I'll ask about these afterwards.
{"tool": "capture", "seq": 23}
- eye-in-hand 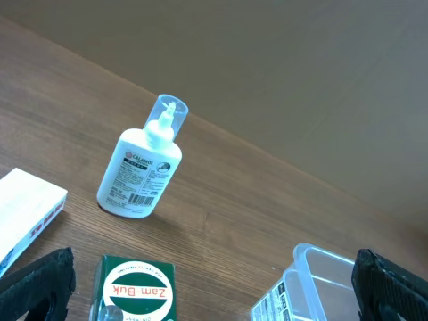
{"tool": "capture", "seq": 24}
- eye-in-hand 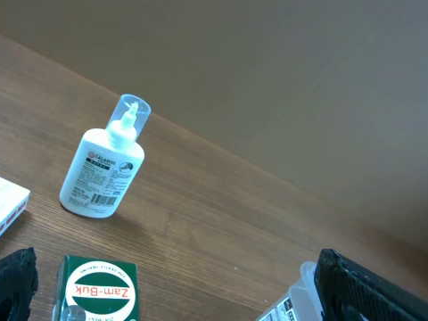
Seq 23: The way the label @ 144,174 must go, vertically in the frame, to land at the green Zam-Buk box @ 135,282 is down.
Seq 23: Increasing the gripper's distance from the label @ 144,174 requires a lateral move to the right.
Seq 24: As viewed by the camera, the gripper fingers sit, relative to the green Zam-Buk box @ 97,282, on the right.
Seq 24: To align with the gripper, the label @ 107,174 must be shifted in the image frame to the right.
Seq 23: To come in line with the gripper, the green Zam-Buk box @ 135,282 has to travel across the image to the right.
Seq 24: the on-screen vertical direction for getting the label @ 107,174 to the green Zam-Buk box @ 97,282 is down
